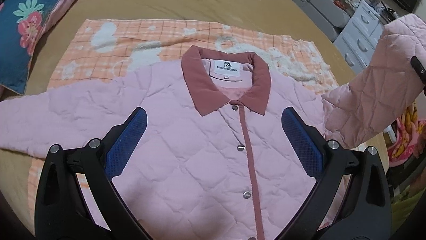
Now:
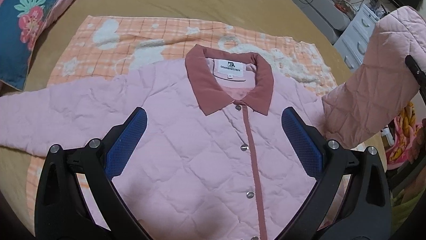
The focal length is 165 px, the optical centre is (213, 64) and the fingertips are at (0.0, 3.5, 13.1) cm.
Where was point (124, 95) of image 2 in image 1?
[121, 97]
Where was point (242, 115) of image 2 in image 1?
[239, 116]
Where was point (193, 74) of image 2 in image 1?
[189, 75]
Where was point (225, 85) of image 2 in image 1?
[221, 85]
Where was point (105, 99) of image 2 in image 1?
[102, 101]
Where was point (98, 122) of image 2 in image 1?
[96, 124]
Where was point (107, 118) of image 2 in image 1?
[105, 120]
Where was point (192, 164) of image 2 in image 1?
[188, 164]
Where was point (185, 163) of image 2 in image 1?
[181, 163]
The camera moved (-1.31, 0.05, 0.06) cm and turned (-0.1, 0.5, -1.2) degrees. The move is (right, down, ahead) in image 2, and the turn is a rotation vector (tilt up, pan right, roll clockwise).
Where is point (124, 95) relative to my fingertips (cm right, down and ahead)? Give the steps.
Same point in image 1: (121, 97)
Lens distortion: too large to triangulate
Depth ~ 29.2 cm
Right of the camera ~ -17.9 cm
Down from the camera ~ 6.3 cm
Offset = (right, down, depth) - fingertips = (-17.9, 6.3, 29.2) - (0.0, 3.5, 13.1) = (-17.9, 2.8, 16.1) cm
Would closing now pinch that exact spot? no
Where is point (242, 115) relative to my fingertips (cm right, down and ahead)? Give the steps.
Same point in image 1: (239, 116)
Lens distortion: small
With the camera's turn undone = (239, 116) rotated by (0.1, -0.5, 1.2) degrees = (236, 116)
Shift in x = 236 - 242 = -6 px, too small to triangulate
Depth ~ 34.3 cm
Right of the camera ~ 6.5 cm
Down from the camera ~ 11.2 cm
Offset = (right, down, depth) - fingertips = (6.5, 11.2, 34.3) - (0.0, 3.5, 13.1) = (6.5, 7.7, 21.2) cm
Would closing now pinch that exact spot? no
